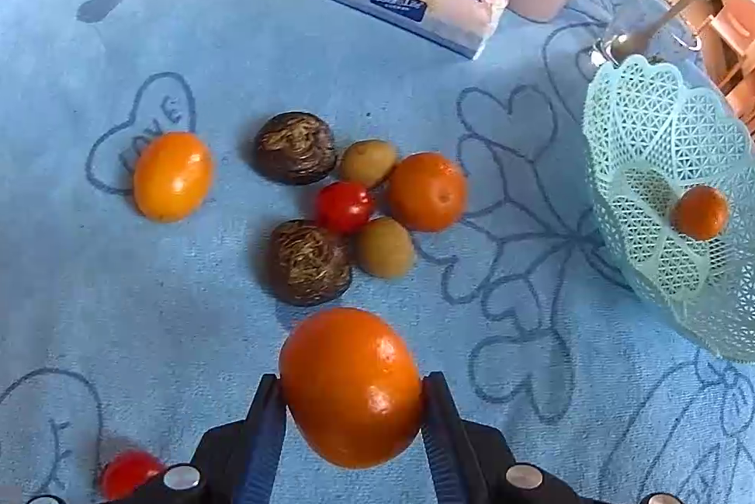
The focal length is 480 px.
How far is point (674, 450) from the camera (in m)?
0.222
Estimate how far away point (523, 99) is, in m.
0.290
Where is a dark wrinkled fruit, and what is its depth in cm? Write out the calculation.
Position in the image: (294, 146)
Edges: (254, 148), (335, 148)
Size in pixels = 335 - 254 = 81 px
True size ~ 4.0 cm
Distance = focal length * true size / size in pixels = 480 * 4.0 / 81 = 23.7 cm
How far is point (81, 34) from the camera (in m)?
0.246
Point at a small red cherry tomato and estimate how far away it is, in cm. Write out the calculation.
Position in the image: (346, 206)
Edges: (316, 207), (373, 207)
Size in pixels = 373 - 316 = 57 px
True size ~ 2.7 cm
Distance = focal length * true size / size in pixels = 480 * 2.7 / 57 = 22.7 cm
